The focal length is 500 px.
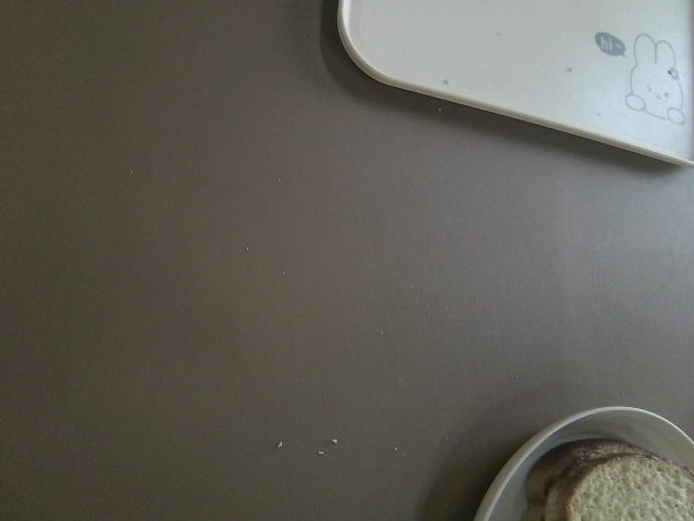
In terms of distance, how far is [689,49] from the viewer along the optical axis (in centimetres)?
38.5

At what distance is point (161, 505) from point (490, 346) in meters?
0.191

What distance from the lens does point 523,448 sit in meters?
0.271

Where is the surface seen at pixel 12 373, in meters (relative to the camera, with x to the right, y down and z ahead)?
(-0.141, 0.046, 0.211)

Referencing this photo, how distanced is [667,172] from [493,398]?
21.8 centimetres

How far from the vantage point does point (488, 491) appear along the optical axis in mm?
269

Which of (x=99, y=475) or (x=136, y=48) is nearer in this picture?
(x=99, y=475)

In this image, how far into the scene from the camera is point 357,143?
278 millimetres

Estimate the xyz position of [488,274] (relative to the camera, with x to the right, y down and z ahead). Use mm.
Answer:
(84, 6, 301)

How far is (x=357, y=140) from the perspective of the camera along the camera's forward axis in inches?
10.96

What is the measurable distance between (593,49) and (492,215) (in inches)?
5.95

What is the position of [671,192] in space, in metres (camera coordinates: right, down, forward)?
(0.235, -0.051, 0.364)

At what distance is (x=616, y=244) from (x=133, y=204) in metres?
0.300

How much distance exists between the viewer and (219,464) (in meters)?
0.236

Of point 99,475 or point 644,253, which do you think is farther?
point 644,253

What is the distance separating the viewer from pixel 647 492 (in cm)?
27.0

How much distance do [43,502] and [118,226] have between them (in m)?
0.121

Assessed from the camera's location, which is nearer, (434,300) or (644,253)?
(434,300)

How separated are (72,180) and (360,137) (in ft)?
0.476

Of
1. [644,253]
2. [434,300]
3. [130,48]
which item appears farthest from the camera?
[644,253]

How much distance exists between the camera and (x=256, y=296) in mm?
250

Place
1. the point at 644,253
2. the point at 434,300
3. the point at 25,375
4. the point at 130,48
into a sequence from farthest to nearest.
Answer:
the point at 644,253 → the point at 434,300 → the point at 130,48 → the point at 25,375

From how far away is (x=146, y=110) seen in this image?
0.790 ft
